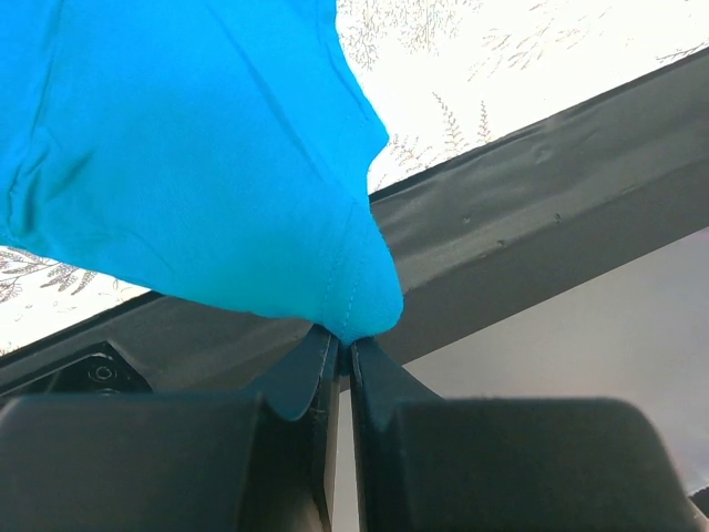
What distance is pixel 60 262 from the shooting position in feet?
0.70

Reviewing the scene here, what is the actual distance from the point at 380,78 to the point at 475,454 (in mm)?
206

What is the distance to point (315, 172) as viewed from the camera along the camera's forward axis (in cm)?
21.6

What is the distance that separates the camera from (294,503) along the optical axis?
62 mm

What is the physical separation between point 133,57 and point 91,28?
0.02m

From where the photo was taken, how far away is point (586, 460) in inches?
1.18

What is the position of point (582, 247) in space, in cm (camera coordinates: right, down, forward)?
(15.5, -1.5, 28.3)

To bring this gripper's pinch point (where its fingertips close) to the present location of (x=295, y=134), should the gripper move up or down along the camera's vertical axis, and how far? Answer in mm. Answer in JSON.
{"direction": "up", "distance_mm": 82}

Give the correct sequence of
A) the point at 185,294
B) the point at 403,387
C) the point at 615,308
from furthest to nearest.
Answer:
the point at 615,308
the point at 185,294
the point at 403,387

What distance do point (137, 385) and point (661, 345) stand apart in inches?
15.44

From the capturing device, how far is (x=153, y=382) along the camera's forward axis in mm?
264

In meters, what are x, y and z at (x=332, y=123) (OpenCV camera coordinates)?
(-0.006, -0.070, 0.209)

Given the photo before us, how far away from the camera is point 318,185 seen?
0.22m

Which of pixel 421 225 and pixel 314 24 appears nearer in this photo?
pixel 314 24

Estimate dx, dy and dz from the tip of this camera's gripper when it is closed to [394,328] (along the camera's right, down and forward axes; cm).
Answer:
(3.3, 2.0, 13.3)

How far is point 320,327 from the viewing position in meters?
0.13

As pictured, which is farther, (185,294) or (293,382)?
(185,294)

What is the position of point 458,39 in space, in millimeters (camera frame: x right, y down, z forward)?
(54, -110, 206)

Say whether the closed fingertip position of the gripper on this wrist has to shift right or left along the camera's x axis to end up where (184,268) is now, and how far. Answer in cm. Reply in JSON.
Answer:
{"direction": "left", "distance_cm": 8.5}

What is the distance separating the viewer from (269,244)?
0.751 ft

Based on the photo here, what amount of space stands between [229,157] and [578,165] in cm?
19.9

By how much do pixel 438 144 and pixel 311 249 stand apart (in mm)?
87

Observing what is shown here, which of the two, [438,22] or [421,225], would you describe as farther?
[421,225]

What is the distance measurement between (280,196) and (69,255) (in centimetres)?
10.8

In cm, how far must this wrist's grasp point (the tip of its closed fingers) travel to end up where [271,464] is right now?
10.2

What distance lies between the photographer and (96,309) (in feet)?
0.76

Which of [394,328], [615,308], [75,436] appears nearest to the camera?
[75,436]
